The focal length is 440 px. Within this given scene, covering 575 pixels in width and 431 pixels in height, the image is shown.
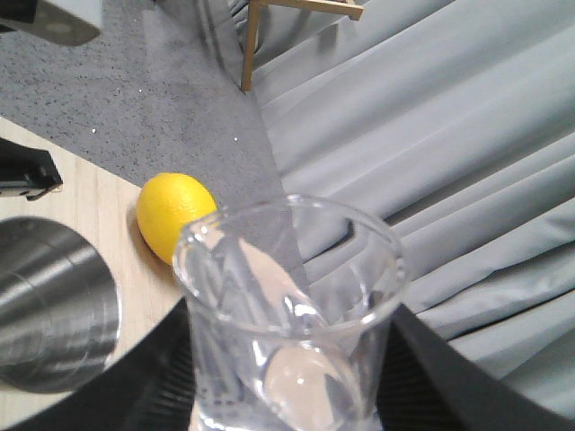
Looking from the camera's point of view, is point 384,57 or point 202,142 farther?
point 384,57

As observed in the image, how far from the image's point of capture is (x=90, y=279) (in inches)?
5.38

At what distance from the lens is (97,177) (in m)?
0.36

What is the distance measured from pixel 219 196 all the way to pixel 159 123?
117mm

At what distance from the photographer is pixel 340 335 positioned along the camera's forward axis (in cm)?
7.9

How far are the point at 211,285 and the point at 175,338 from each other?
0.02m

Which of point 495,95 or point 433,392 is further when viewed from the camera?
point 495,95

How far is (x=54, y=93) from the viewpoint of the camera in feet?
1.30

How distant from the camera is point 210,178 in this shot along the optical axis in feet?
1.91

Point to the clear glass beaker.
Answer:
[287,315]

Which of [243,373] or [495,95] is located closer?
[243,373]

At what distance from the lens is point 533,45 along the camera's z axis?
28.32 inches

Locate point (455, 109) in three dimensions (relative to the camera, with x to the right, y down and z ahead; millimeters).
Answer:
(273, -158, 731)

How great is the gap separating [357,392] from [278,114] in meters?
0.83

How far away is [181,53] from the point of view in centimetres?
70.2

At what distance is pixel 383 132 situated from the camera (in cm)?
79.1

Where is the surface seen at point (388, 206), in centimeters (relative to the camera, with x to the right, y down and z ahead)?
(15.5, 0.2, 69.6)

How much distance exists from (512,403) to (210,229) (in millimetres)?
65
